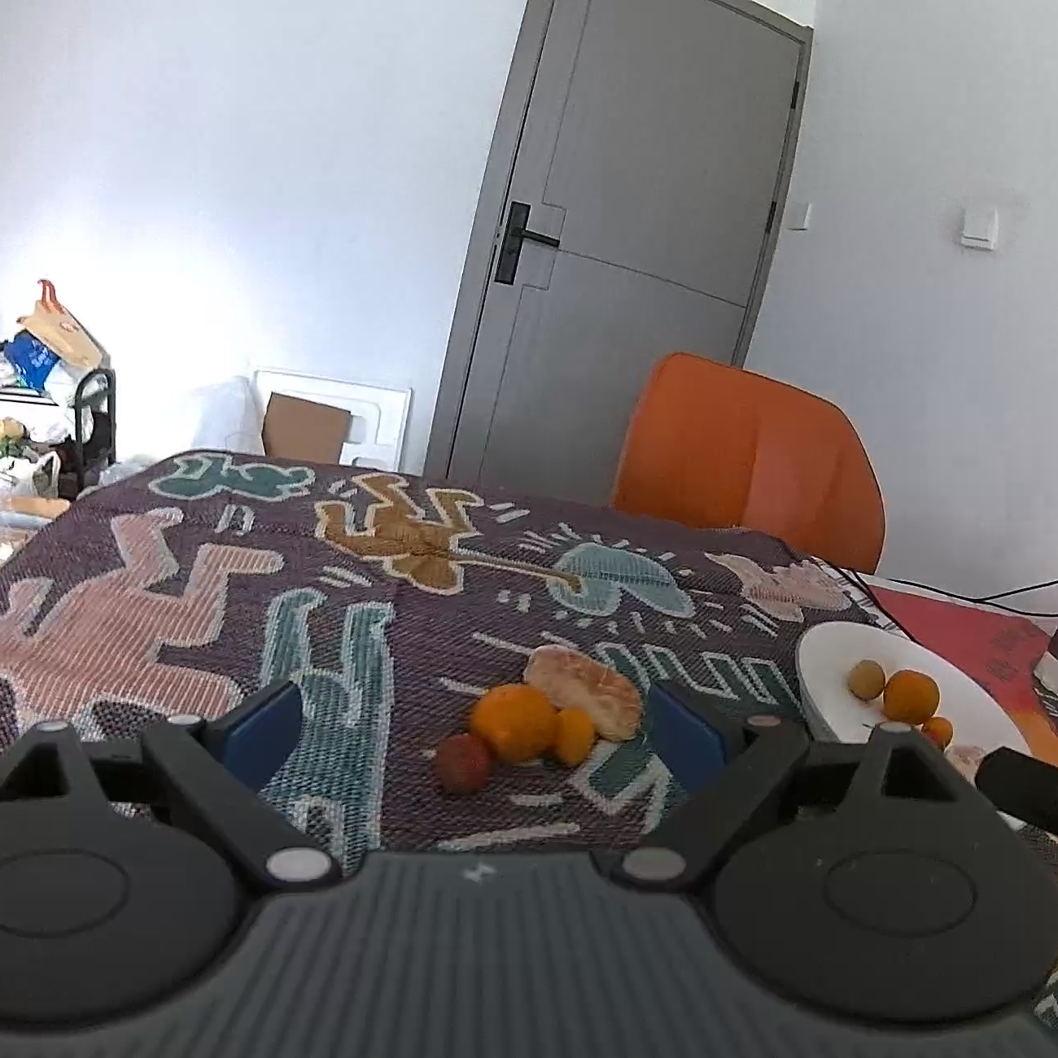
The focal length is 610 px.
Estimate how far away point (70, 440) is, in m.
1.426
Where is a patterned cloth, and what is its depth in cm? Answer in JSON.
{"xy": [206, 578], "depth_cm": 34.1}
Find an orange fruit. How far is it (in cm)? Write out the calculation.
Position in the image: (513, 718)
Edges: (486, 692), (547, 750)
Size in pixels = sqrt((547 - 486)**2 + (750 - 692)**2) = 84 px
Real size ~ 3.8 cm
Depth = focal length * real size / size in pixels = 610 * 3.8 / 84 = 27.6 cm
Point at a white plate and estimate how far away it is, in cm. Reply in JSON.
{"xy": [830, 648], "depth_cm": 35.9}
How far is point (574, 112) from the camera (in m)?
1.347
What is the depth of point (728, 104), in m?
1.332
